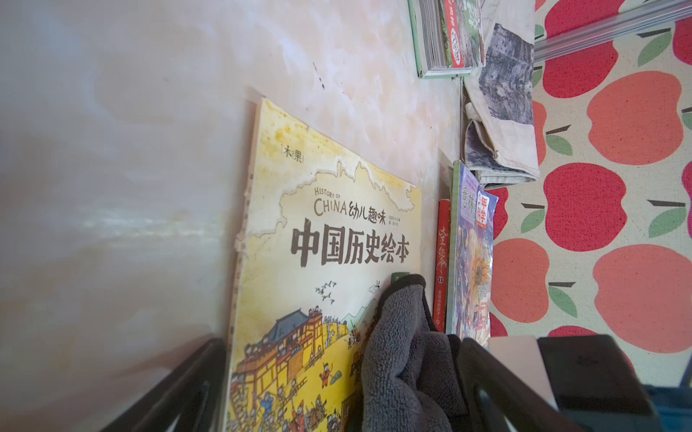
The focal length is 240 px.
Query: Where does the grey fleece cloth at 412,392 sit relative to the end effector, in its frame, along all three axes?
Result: Right: 2 in, down: 3 in and forward: 1 in.
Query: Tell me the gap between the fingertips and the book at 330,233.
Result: Roughly 3 in.
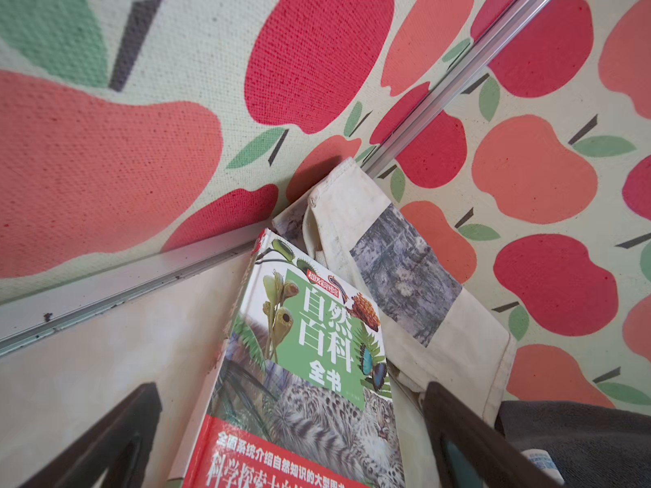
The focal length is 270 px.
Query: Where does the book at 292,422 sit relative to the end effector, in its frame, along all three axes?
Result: Right: 0 in, down: 4 in and forward: 2 in.
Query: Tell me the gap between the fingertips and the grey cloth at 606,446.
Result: Roughly 13 in.
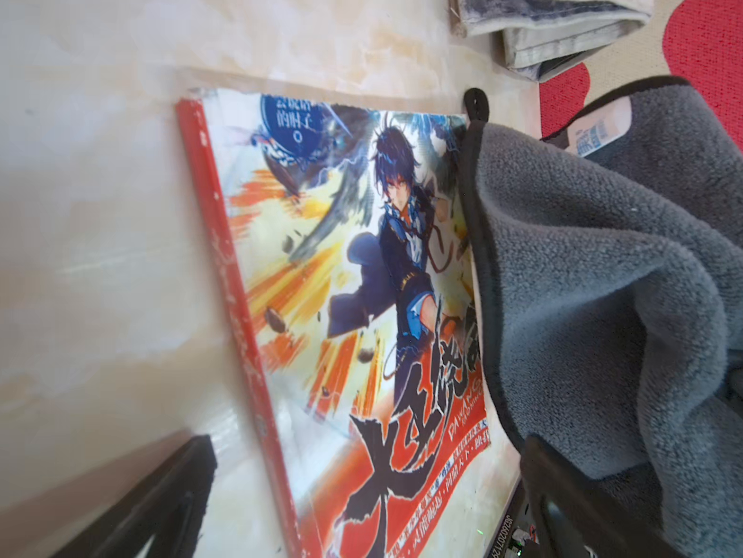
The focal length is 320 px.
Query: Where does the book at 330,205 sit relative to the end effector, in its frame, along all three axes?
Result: Left: 1 in, up: 2 in and forward: 2 in.
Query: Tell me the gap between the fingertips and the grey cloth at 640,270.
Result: Roughly 5 in.
